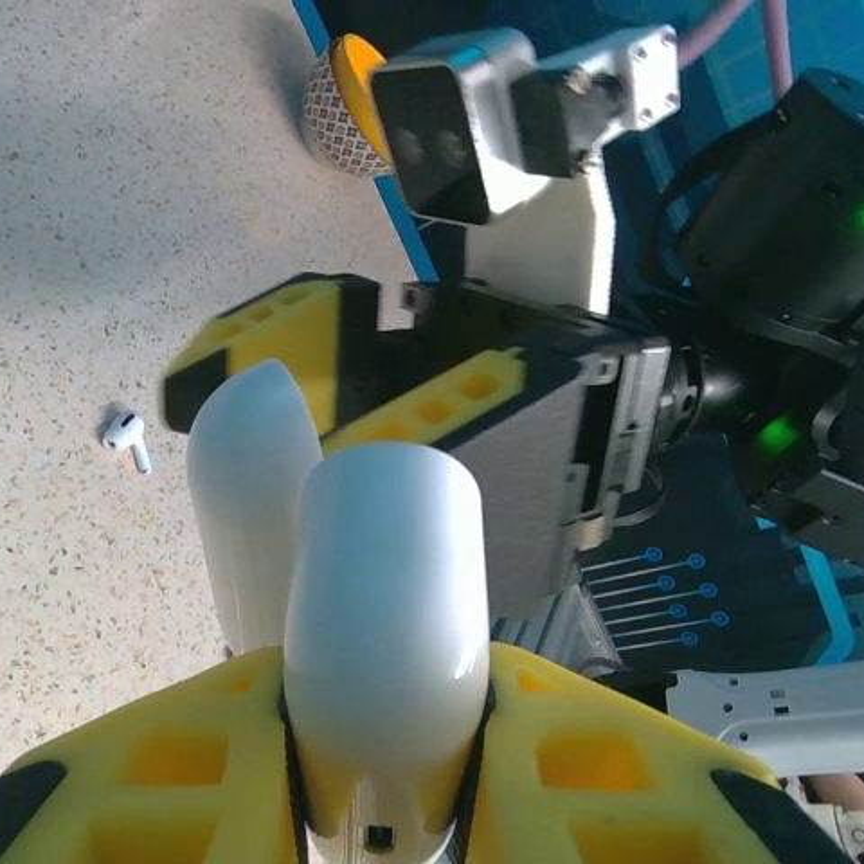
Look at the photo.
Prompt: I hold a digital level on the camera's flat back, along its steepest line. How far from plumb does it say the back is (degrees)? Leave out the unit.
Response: 27

